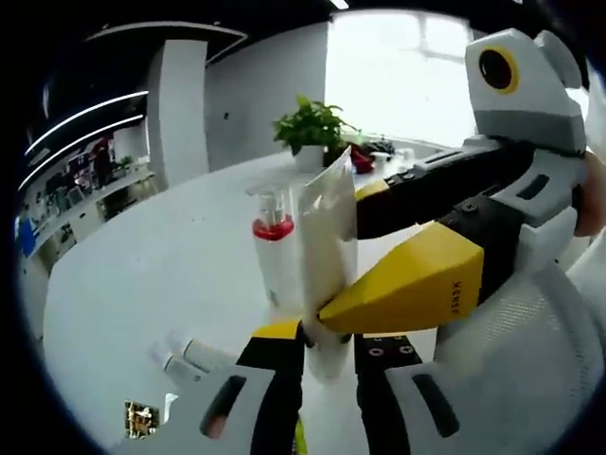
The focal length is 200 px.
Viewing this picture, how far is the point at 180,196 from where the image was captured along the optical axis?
0.685m

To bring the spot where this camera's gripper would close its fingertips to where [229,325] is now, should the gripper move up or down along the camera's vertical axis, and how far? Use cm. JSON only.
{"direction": "down", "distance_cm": 7.2}

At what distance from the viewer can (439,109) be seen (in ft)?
5.076

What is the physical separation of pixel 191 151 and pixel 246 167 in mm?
1832

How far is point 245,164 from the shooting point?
115.8 cm

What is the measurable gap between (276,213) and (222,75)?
11.975 ft

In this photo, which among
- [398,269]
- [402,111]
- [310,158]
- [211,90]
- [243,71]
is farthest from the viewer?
[211,90]

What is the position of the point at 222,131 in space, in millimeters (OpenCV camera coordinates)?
(-1654, -1675, 2662)

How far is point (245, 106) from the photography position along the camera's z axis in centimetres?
234.9

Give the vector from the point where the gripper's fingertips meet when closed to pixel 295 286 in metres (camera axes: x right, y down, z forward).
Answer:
(-0.032, 0.016, 0.121)

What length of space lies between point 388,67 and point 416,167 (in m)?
2.373

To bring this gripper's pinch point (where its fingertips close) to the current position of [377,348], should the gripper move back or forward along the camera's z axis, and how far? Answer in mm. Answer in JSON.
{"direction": "back", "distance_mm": 49}

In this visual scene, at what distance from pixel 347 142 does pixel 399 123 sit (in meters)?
1.375

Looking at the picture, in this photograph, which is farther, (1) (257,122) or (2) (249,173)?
(1) (257,122)

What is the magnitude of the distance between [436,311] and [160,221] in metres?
0.717

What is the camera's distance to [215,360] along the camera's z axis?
16.0cm

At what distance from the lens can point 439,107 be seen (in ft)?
5.037

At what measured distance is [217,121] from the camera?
8.540 ft

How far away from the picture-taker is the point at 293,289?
0.241 metres

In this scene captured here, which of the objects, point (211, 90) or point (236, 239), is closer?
point (236, 239)

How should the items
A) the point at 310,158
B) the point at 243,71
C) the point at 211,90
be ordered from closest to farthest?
the point at 310,158 < the point at 243,71 < the point at 211,90

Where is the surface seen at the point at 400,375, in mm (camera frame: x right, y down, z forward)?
(27, 50, 54)

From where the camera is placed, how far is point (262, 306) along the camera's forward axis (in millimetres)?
264

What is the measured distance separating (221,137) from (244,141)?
1.801 ft

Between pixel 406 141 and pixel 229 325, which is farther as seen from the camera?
pixel 406 141

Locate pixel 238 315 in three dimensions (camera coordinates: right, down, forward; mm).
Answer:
(-118, 113, 245)

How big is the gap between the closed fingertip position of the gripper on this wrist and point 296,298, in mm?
139
